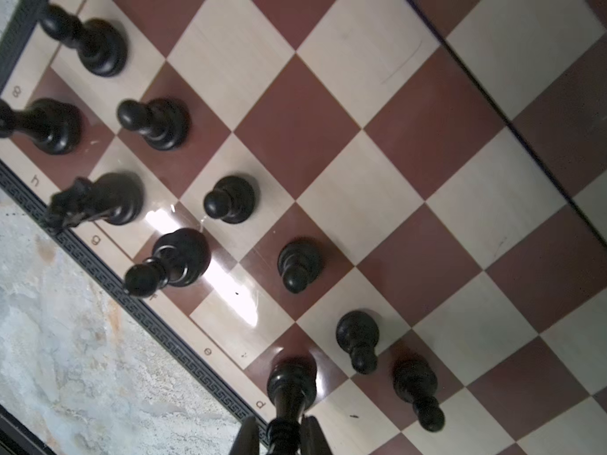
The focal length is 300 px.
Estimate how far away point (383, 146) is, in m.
0.10
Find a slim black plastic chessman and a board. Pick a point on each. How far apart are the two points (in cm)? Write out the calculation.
Slim black plastic chessman: at (108, 200), depth ≈ 10.0 cm
Board: at (326, 93), depth ≈ 9.7 cm
Gap across the image ≈ 7.9 cm
Depth gap = 10.0 − 9.7 = 0.3 cm
Distance = √(gap across the image² + depth gap²) = √(7.9² + 0.3²) = 7.9 cm
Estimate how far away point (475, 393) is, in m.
0.12
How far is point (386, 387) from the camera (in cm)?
11.9
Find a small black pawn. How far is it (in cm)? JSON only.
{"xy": [93, 37], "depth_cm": 9.2}
